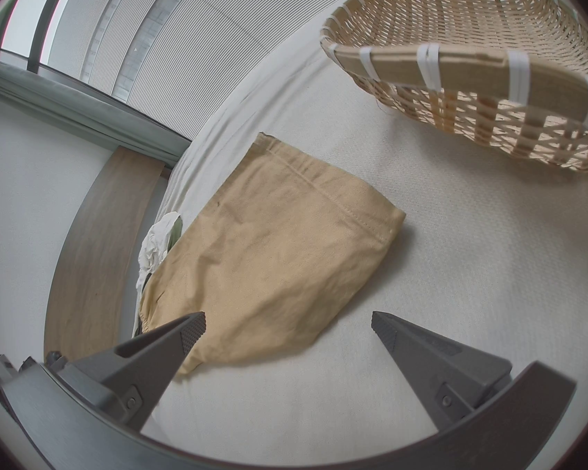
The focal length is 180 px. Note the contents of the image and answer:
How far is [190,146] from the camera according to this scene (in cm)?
97.4

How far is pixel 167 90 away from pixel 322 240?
1.349 meters

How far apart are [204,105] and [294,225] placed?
1230 mm

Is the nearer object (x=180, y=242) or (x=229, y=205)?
(x=229, y=205)

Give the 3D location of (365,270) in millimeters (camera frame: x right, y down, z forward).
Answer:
(43, 22, 104)

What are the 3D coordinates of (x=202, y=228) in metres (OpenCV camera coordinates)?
(-0.150, -0.010, 0.274)

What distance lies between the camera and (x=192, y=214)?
15.97 inches

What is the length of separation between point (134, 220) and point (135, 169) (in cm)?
38.9

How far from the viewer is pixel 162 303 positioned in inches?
11.44

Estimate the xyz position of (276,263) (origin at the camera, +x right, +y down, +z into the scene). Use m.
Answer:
(-0.015, 0.023, 0.147)

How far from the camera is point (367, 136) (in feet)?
0.444

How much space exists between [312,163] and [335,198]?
5.4 centimetres

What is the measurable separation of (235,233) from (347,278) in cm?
16.3

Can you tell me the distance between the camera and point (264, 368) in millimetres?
144

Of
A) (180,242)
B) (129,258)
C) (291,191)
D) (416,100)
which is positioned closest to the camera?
(416,100)

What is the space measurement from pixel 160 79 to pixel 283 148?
4.046ft

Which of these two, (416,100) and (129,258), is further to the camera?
(129,258)

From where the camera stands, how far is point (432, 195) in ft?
0.300

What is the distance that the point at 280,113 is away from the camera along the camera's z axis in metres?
0.257

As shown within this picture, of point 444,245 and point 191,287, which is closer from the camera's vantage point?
point 444,245

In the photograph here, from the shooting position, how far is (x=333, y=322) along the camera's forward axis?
4.57 inches

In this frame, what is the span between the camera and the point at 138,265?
775 millimetres

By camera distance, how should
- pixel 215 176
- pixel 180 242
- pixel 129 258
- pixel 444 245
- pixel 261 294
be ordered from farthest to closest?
pixel 129 258, pixel 215 176, pixel 180 242, pixel 261 294, pixel 444 245
